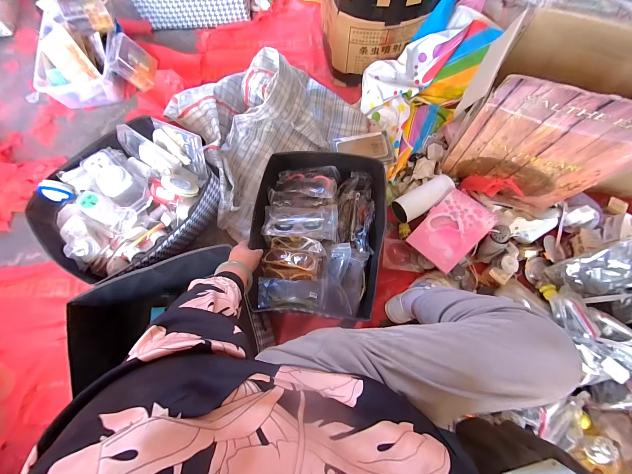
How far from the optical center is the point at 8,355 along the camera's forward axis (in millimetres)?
807

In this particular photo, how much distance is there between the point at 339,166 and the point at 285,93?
10.12 inches

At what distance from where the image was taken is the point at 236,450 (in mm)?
163

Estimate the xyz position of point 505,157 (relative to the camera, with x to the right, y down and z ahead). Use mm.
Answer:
(448, -189, 665)

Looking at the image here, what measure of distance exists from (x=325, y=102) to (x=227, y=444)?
3.381 feet

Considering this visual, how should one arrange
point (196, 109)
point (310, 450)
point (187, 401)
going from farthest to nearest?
1. point (196, 109)
2. point (310, 450)
3. point (187, 401)

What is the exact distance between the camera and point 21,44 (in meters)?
1.11

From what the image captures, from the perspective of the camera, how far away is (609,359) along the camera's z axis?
2.202 feet

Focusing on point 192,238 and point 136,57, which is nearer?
point 192,238

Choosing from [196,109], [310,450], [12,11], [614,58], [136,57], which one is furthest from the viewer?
[12,11]

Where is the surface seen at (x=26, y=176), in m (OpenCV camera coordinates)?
(-0.964, -0.201, 0.935)

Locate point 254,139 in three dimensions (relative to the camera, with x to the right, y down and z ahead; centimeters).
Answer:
(-19.8, -31.5, 90.8)

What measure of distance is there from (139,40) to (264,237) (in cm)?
104.2

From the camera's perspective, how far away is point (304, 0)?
1160 millimetres

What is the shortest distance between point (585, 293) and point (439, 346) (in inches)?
27.03

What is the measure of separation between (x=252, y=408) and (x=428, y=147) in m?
0.93

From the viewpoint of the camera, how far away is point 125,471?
12.6 cm

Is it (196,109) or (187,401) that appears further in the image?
(196,109)

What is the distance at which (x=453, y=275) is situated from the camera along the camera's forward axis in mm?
793

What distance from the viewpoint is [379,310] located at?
836mm

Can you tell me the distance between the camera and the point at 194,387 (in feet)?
0.58

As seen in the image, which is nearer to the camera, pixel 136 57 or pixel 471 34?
pixel 471 34

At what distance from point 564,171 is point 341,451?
0.75m
